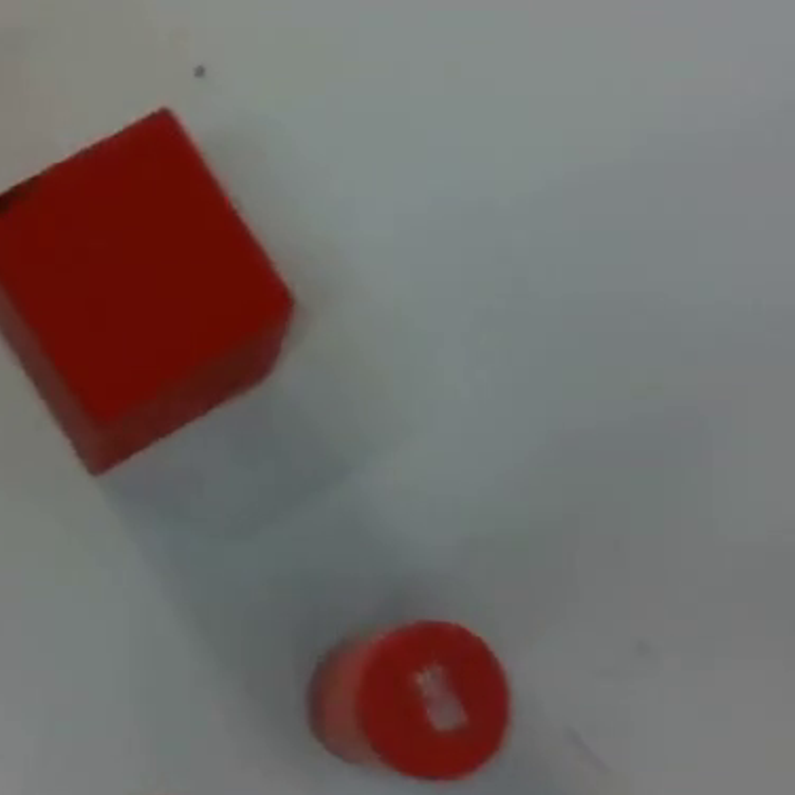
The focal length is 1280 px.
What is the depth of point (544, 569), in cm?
29.9
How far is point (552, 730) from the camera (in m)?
0.292
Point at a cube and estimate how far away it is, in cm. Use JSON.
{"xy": [125, 286], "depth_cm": 24.4}
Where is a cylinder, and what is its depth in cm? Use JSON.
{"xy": [413, 698], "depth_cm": 22.9}
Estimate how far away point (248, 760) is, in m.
0.282
